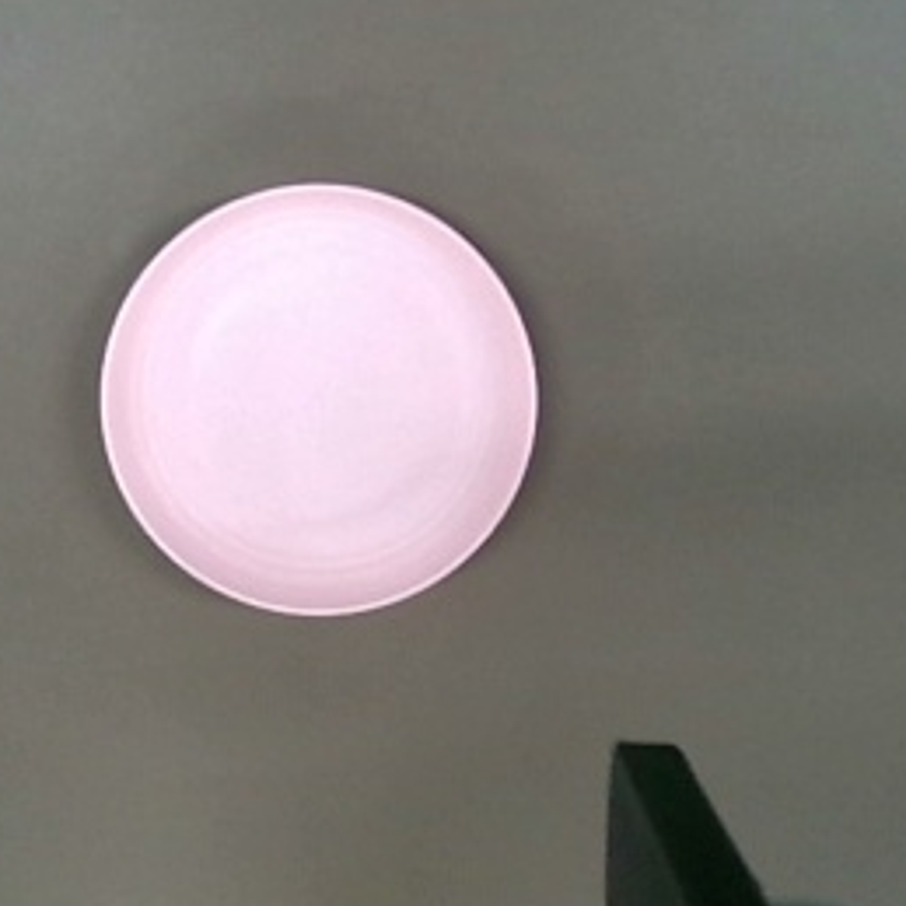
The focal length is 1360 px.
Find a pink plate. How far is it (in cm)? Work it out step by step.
Location: (320, 358)
Edges: (103, 400), (536, 400)
Size in pixels = 536 - 103 = 433 px
Real size ~ 20.1 cm
Distance from the camera = focal length * real size / size in pixels = 1360 * 20.1 / 433 = 63.1 cm
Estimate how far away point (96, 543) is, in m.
0.65
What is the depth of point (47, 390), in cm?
64.5
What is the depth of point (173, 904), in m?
0.68
